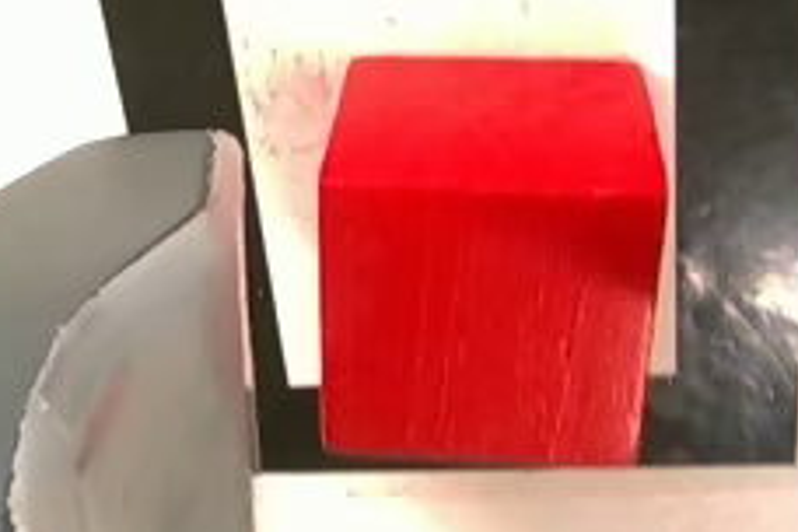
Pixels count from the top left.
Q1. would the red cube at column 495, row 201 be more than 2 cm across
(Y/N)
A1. Y

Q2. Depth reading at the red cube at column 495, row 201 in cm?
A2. 15.7 cm

